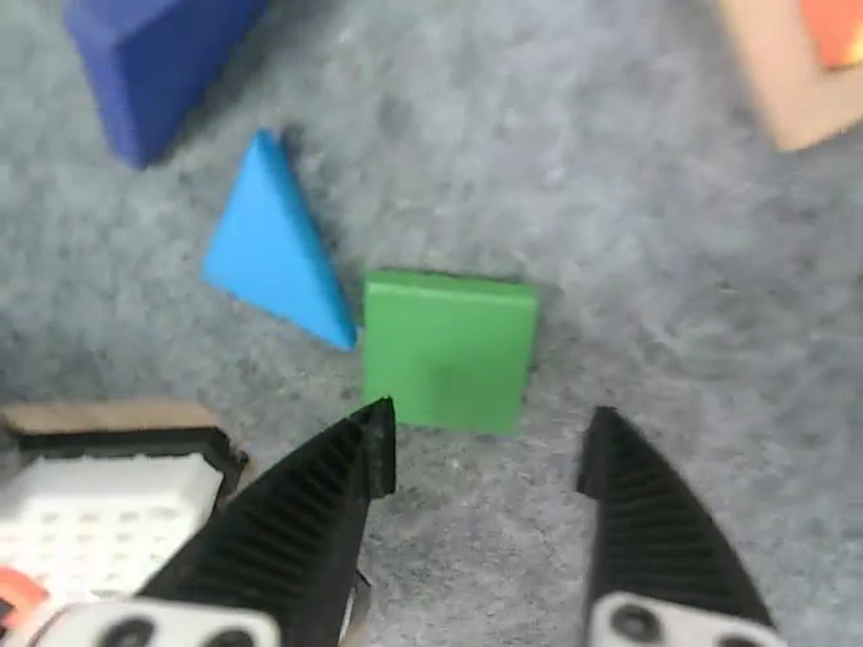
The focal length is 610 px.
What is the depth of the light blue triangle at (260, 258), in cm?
13.0
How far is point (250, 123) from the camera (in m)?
0.119
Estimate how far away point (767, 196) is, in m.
0.118
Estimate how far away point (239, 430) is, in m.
0.158
